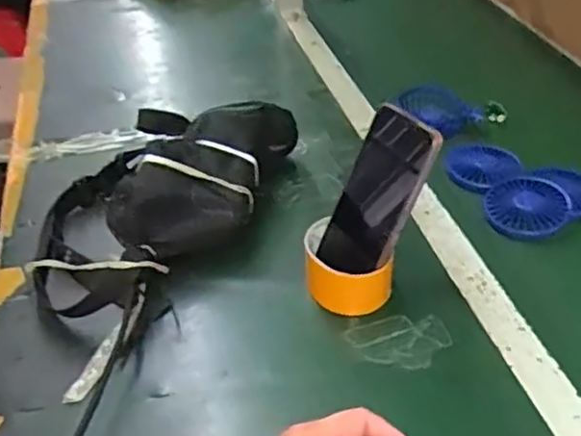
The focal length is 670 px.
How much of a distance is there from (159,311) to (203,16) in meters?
0.732

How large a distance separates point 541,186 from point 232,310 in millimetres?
354

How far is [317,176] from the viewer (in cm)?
75.6

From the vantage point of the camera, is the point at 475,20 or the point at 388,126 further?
the point at 475,20

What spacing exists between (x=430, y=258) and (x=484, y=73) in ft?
2.041

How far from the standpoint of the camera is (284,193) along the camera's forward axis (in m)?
0.712

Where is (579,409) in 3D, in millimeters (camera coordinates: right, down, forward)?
(215, 143, 488)

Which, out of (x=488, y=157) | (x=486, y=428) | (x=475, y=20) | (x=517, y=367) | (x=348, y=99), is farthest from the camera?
(x=475, y=20)

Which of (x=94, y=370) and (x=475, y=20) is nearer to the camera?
(x=94, y=370)

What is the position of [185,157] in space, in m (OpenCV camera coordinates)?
(-0.100, -0.058, 0.652)

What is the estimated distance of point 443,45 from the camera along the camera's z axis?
3.546 ft

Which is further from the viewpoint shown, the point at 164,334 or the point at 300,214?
the point at 300,214

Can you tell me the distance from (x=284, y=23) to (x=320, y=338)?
0.679 metres

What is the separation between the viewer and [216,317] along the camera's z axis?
586 mm

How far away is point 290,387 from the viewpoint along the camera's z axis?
52.6 cm

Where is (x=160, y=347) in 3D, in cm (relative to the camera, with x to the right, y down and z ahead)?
(-10.7, 10.7, 56.5)

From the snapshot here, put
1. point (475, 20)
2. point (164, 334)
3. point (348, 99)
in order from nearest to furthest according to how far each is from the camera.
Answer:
point (164, 334) < point (348, 99) < point (475, 20)

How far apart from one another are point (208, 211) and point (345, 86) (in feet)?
1.281

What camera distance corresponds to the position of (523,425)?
1.559 feet

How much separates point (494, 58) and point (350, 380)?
0.777m

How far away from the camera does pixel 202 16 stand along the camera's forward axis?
3.871 feet

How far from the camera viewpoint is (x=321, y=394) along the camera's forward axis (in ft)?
1.705

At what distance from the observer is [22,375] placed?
1.786 feet
